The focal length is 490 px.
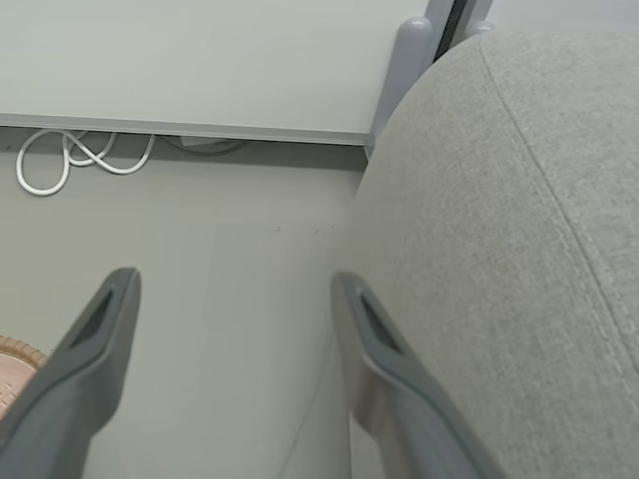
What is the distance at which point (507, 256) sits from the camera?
0.217 metres

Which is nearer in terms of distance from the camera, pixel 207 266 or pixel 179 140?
pixel 207 266

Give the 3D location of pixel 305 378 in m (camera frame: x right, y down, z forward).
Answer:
(-0.016, 0.147, 0.510)

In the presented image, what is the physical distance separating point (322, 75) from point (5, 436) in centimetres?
62.8

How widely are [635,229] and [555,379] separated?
0.217 ft

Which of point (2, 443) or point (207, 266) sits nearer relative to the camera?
point (2, 443)

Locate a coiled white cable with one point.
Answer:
[75, 160]

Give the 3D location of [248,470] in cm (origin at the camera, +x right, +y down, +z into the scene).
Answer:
(-6.5, 21.3, 43.2)

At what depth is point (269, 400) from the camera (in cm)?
48.6

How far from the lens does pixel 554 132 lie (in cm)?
24.8

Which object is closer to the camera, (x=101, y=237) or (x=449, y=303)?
(x=449, y=303)

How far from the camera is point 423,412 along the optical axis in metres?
0.072

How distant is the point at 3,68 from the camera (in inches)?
22.52

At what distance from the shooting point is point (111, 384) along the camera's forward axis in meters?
0.080

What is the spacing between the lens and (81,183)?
25.84 inches

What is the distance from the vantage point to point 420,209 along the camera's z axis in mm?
293

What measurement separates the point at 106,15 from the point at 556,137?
0.517 meters

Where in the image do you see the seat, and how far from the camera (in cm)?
(599, 255), 19.3 cm

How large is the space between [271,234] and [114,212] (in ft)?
0.710
